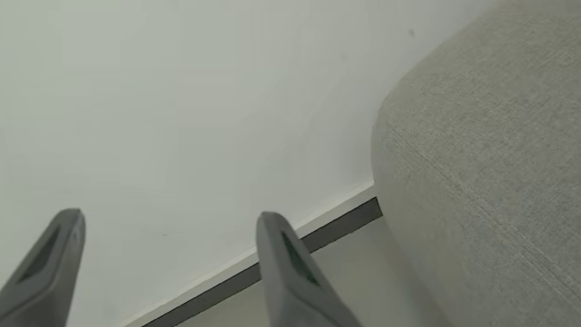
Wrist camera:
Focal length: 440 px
please estimate depth for point <540, 141>
In centimetres, please.
~28.6 cm.
How big is the depth gap between point <39, 183> and point <484, 221> in centimetres?
~33.9 cm.
Between point <223, 262> and point <496, 245>, which is further from where the shot was taken?
Point <223, 262>.
Can you tell if point <177, 196> is more than 92 cm away from the camera? (yes/no)
No.
